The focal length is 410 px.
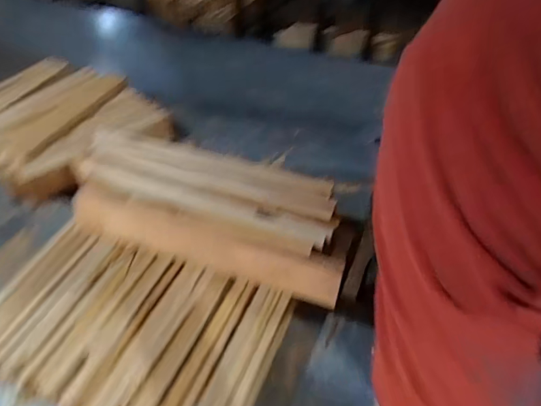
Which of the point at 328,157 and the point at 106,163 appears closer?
the point at 106,163

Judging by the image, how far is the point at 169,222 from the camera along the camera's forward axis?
66.7 cm

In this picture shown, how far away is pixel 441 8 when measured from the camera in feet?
0.646

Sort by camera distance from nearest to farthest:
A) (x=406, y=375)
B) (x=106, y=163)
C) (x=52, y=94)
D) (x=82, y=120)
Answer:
1. (x=406, y=375)
2. (x=106, y=163)
3. (x=82, y=120)
4. (x=52, y=94)

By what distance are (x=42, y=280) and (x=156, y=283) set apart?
188 millimetres

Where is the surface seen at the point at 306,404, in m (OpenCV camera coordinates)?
(0.052, 0.294, 0.599)

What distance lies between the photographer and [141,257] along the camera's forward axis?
0.682 meters

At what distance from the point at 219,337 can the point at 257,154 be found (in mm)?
517

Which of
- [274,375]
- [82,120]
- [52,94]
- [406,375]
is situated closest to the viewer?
[406,375]

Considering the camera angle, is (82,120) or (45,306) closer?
(45,306)

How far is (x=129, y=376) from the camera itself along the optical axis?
56.4 centimetres

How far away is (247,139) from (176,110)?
31.7 cm

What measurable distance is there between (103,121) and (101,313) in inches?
20.11

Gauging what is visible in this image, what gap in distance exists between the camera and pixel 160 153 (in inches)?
30.52

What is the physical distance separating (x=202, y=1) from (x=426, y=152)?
1.971 m

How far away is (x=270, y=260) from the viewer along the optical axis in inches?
24.96

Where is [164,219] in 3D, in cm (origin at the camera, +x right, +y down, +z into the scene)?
(-17.4, 2.7, 67.1)

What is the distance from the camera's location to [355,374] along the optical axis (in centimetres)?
63.3

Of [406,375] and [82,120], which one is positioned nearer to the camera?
[406,375]

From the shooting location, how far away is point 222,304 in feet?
2.073

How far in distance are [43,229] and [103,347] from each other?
1.140 ft

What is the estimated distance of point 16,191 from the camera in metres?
0.845

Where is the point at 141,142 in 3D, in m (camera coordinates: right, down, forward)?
(-0.254, -0.119, 0.804)
